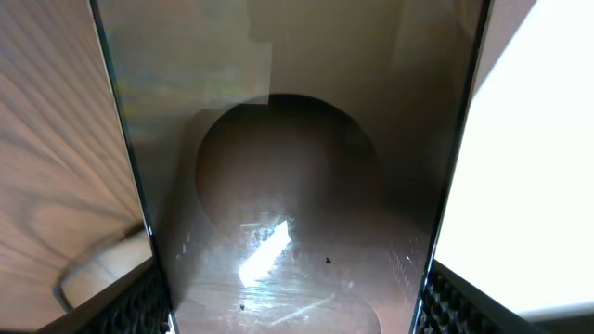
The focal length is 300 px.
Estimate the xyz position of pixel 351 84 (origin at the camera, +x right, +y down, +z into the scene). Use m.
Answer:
(0.011, -0.018, 0.065)

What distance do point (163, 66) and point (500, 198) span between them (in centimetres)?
65.3

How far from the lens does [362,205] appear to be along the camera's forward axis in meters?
0.08

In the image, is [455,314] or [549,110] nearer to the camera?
[455,314]

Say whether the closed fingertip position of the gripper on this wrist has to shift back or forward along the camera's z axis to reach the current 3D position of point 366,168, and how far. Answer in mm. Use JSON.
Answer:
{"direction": "back", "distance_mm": 22}

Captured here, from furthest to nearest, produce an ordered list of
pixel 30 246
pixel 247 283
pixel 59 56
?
pixel 30 246 → pixel 59 56 → pixel 247 283

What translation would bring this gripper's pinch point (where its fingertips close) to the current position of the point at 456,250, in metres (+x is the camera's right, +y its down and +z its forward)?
(0.407, 0.181, 0.682)

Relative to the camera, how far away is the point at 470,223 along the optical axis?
0.68m

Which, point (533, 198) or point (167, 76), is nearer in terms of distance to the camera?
point (167, 76)

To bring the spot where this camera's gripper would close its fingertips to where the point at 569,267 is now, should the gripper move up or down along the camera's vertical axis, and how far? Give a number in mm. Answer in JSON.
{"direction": "down", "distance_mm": 134}

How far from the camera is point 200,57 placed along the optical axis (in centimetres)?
6.5

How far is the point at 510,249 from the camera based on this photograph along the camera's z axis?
23.76 inches

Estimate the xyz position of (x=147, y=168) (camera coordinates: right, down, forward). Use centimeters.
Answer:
(-3.9, 0.0, 7.7)

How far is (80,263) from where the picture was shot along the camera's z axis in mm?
319

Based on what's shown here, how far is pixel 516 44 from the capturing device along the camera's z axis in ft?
1.38

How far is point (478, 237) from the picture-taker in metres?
0.68

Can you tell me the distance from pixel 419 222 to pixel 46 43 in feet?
0.65

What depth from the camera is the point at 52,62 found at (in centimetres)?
16.3

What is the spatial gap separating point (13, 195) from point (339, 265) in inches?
10.00

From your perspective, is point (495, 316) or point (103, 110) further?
point (103, 110)

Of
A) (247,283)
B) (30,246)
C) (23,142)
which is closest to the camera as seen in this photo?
(247,283)

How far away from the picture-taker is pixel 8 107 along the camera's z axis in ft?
0.56

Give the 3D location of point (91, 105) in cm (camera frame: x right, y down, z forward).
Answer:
(-13.4, -4.0, 19.2)

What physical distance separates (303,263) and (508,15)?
429 millimetres

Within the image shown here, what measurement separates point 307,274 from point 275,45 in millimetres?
62

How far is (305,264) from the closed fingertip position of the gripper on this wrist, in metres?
0.01

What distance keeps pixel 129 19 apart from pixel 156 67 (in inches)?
0.40
